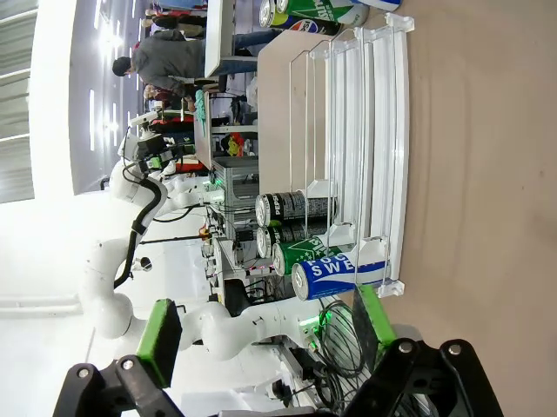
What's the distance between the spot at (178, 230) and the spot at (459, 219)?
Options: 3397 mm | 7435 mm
3397 mm
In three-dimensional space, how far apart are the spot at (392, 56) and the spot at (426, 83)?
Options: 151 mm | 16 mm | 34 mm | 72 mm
72 mm
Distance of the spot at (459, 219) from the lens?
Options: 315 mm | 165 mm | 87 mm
315 mm
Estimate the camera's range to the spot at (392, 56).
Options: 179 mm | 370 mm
370 mm
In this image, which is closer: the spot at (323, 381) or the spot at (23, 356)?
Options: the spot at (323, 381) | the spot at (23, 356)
the spot at (323, 381)
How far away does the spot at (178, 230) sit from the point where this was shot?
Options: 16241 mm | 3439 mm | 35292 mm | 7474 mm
3439 mm
